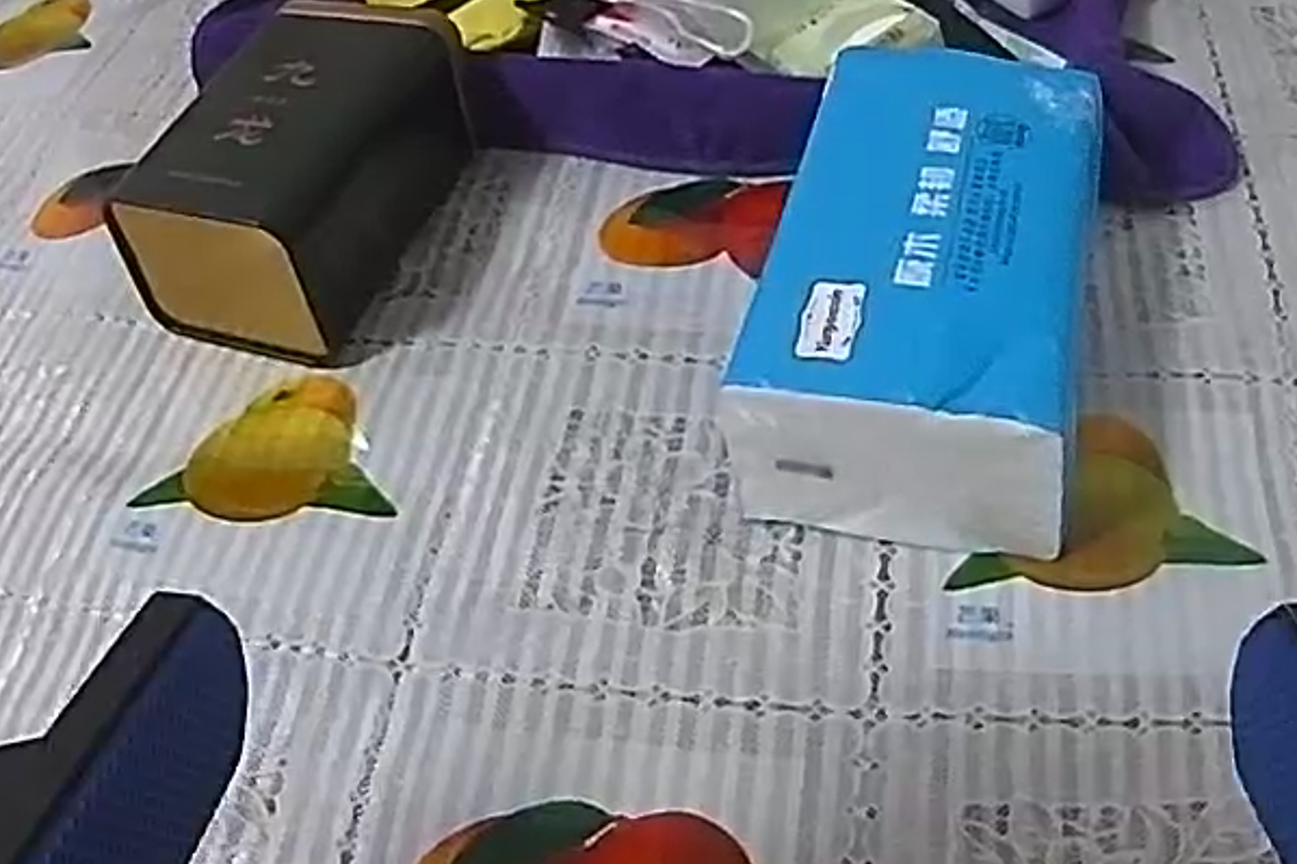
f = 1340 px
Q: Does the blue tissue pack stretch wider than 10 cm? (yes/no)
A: no
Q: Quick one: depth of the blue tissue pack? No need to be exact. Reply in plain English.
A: The camera sees the blue tissue pack at a depth of 33 cm.
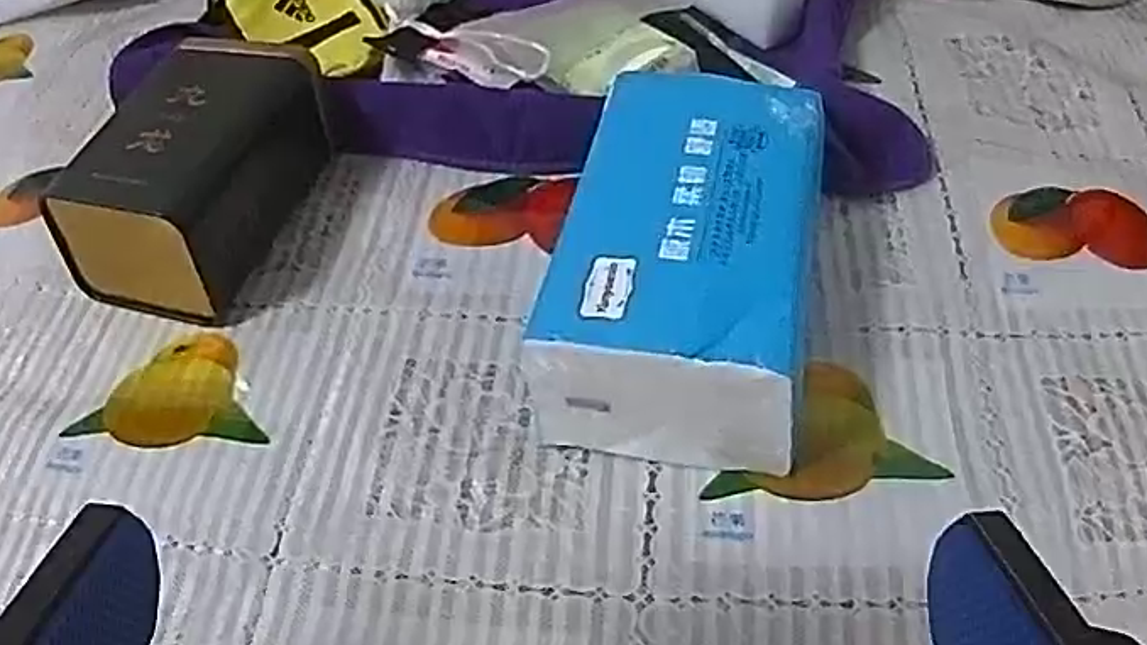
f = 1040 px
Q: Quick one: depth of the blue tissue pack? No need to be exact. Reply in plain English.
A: The camera sees the blue tissue pack at a depth of 33 cm.
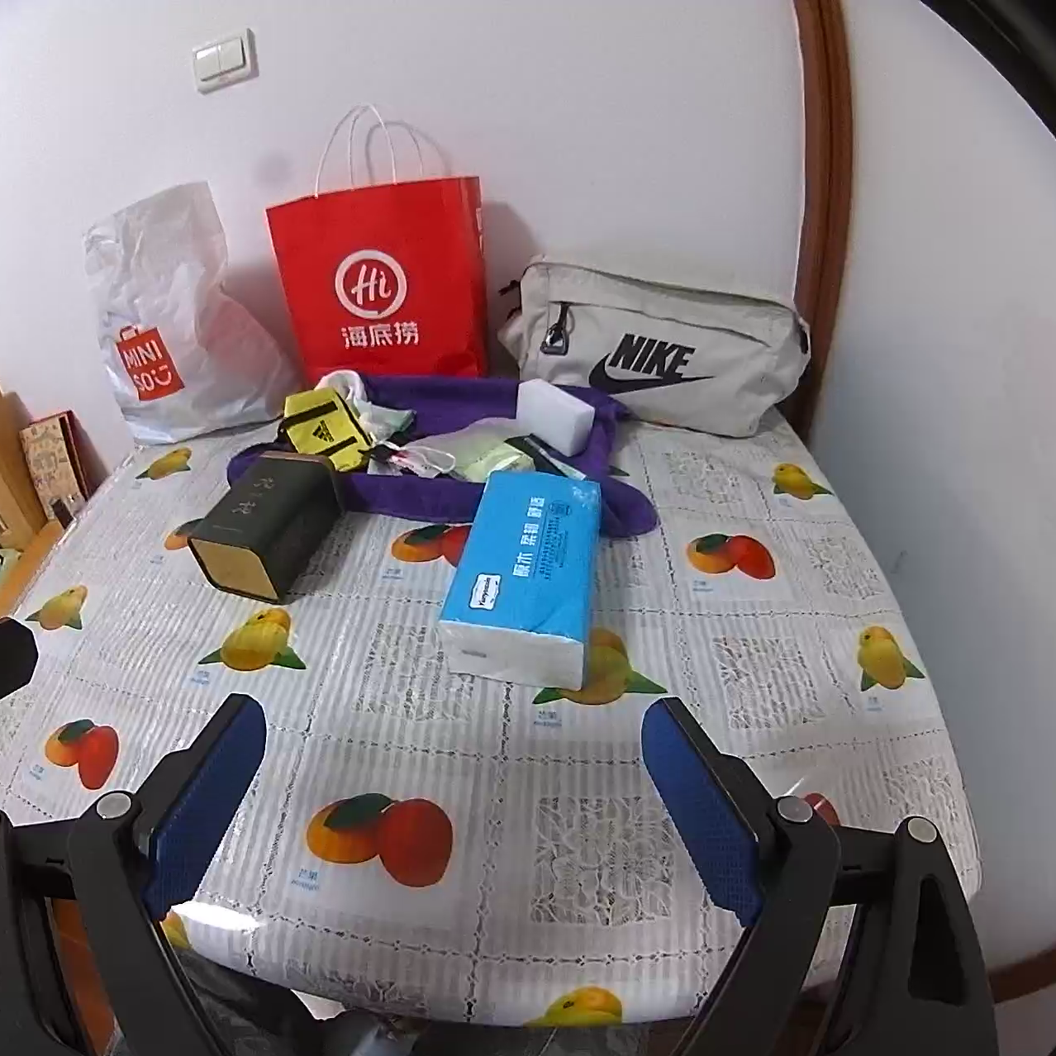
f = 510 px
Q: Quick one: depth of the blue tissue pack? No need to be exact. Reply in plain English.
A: The camera sees the blue tissue pack at a depth of 29 cm.
